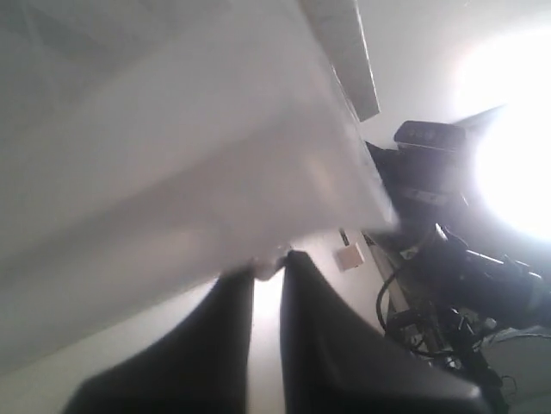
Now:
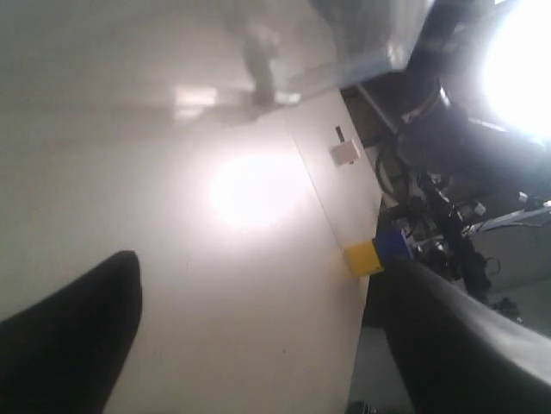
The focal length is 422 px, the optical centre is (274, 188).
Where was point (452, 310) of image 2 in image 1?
on the gripper
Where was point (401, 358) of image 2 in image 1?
on the gripper
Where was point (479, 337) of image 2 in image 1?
on the gripper
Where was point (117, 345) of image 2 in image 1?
on the gripper
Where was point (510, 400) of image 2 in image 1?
on the gripper
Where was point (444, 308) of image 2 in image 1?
on the gripper
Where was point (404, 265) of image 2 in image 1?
on the gripper
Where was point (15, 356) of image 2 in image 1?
on the gripper
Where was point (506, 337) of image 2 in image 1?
on the gripper
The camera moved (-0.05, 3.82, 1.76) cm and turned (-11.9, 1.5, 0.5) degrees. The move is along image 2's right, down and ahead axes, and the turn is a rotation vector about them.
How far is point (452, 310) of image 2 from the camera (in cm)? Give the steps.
Same point in image 1: it moves with the camera, so can't triangulate
Estimated depth ≈ 8.8 cm
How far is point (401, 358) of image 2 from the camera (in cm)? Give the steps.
Same point in image 1: it moves with the camera, so can't triangulate
Estimated depth ≈ 10.8 cm
